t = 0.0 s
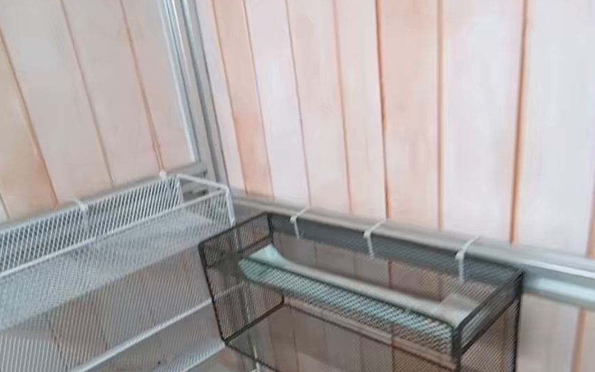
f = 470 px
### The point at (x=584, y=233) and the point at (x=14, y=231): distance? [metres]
0.564 metres

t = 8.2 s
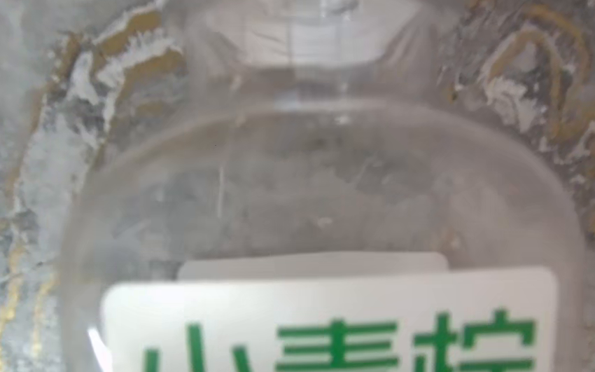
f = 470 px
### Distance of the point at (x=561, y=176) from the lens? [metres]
0.094 metres

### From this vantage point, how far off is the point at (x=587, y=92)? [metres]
0.093 metres

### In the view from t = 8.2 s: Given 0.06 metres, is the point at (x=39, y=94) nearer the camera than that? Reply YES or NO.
NO

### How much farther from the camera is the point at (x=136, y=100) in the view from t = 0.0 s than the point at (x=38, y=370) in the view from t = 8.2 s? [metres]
0.544 metres

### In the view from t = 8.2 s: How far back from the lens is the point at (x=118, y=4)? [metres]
0.093 metres

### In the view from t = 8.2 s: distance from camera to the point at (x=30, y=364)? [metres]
0.095 metres

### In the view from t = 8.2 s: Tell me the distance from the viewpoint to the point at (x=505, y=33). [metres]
0.093 metres

